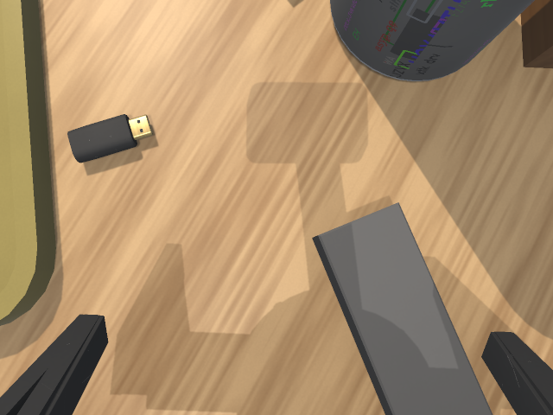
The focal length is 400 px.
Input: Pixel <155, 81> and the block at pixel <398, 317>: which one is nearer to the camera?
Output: I'd say the block at pixel <398, 317>.
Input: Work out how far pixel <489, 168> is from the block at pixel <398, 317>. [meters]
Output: That's roughly 0.072 m.
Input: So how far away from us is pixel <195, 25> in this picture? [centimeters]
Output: Close to 16.0 cm.
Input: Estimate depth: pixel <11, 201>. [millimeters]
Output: Depth: 146 mm.
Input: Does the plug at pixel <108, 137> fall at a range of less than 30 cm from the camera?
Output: yes
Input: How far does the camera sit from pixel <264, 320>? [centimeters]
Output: It's 14.7 cm away.
